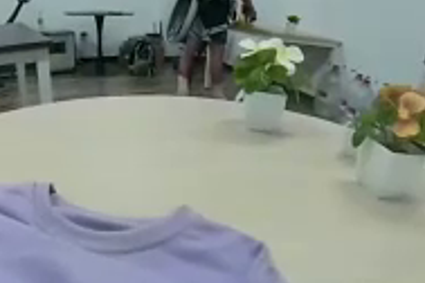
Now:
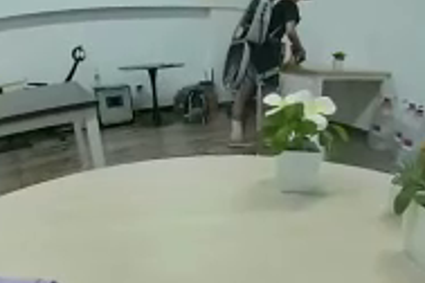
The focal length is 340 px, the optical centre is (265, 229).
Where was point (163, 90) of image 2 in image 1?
[108, 40]
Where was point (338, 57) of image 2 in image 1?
[292, 20]
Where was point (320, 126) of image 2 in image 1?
[288, 73]
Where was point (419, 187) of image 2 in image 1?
[373, 126]
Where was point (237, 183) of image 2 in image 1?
[201, 121]
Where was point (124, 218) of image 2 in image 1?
[103, 141]
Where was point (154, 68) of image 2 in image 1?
[101, 15]
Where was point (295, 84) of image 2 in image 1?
[248, 40]
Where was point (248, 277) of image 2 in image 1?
[227, 189]
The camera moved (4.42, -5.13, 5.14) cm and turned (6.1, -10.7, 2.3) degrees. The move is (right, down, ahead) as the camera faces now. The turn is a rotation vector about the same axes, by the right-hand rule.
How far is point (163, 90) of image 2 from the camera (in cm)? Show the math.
Match in image 1: (108, 40)
Lens distortion: too large to triangulate
Estimated depth ~ 441.8 cm
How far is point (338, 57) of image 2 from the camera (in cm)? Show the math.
Match in image 1: (292, 20)
Lens distortion: too large to triangulate
Estimated depth ~ 287.0 cm
